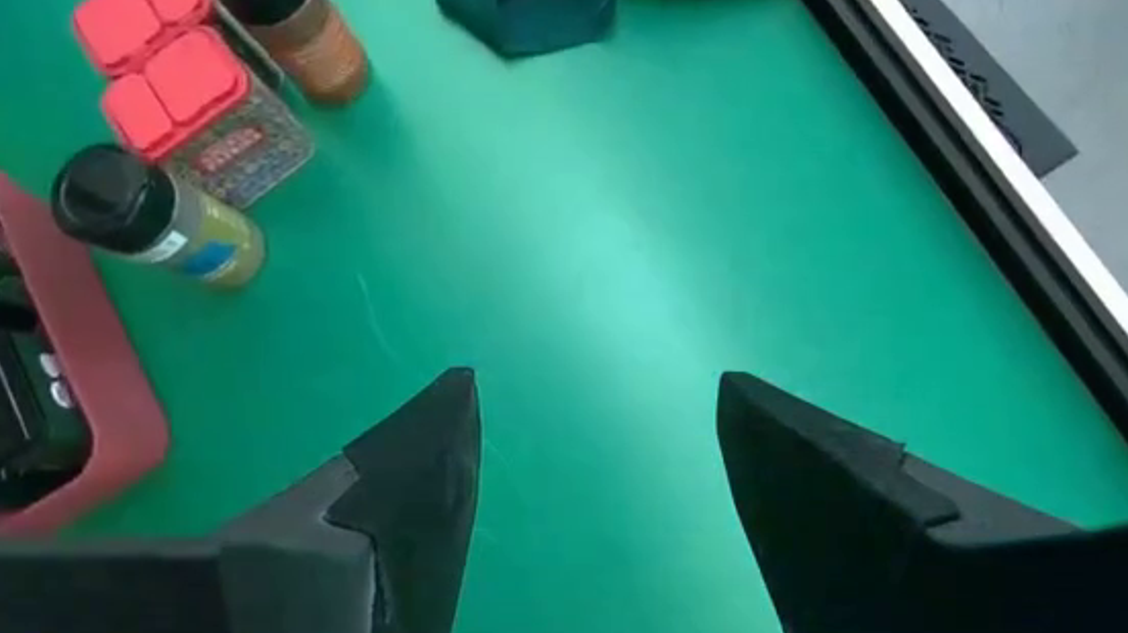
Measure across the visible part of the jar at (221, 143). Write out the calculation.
True span ≈ 8.9 cm
Endpoints: (145, 62), (267, 191)
Span in the image = sqrt((267 - 145)^2 + (191 - 62)^2) = 178 px
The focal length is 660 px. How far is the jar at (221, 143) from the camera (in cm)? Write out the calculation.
Depth = focal length * true span / span in the image = 660 * 8.9 / 178 = 33.0 cm
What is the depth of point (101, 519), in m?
0.35
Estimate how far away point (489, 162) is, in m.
0.38
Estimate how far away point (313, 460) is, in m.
0.35
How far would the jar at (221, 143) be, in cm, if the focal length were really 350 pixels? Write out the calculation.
Depth = focal length * true span / span in the image = 350 * 8.9 / 178 = 17.5 cm
